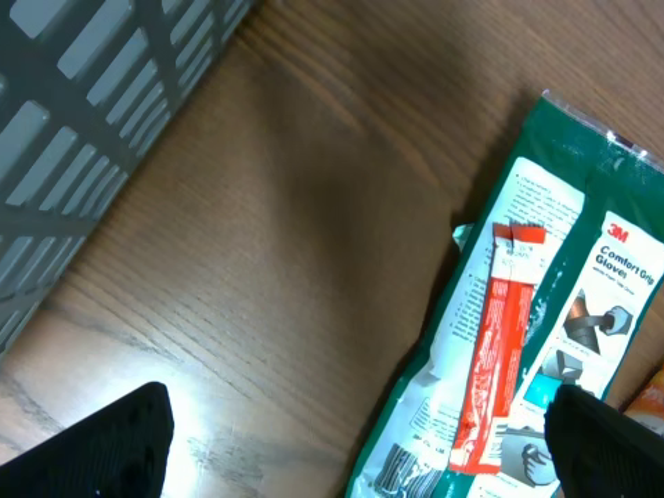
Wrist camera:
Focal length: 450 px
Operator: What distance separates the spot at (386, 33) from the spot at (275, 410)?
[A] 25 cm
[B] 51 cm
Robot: [A] 25 cm
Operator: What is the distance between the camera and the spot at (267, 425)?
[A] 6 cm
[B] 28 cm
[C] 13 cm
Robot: [B] 28 cm
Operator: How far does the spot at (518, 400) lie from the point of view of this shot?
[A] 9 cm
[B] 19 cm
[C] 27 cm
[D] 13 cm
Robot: [C] 27 cm
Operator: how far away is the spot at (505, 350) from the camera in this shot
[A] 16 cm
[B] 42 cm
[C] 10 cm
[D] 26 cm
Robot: [D] 26 cm
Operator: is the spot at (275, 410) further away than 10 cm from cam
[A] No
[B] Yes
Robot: [B] Yes
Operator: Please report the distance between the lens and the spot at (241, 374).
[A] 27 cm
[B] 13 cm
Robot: [A] 27 cm
